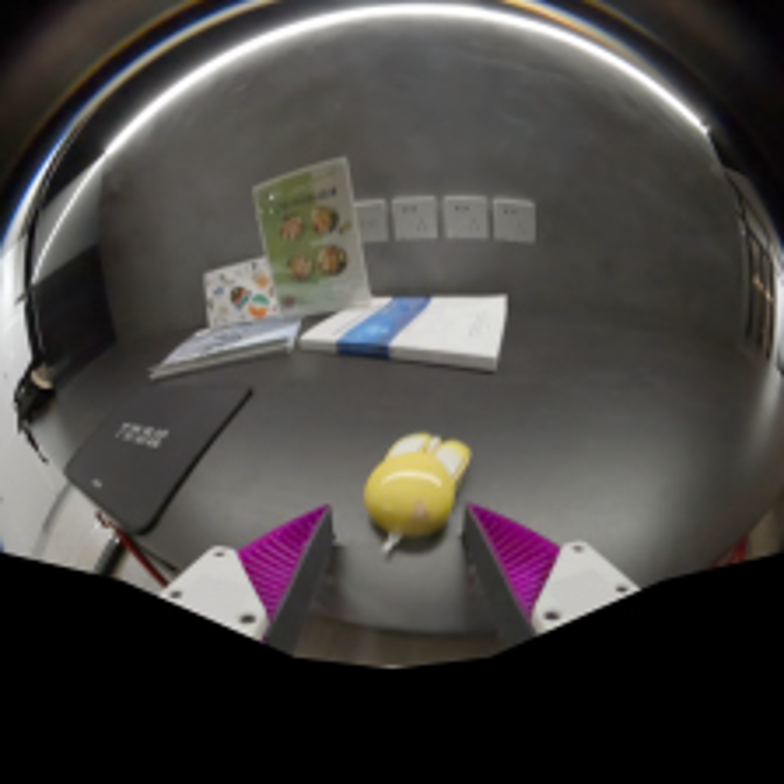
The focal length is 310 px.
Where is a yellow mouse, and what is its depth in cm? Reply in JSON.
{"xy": [414, 488], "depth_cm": 17.8}
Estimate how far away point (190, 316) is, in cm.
74.6
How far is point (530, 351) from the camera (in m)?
0.419
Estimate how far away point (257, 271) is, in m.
0.635
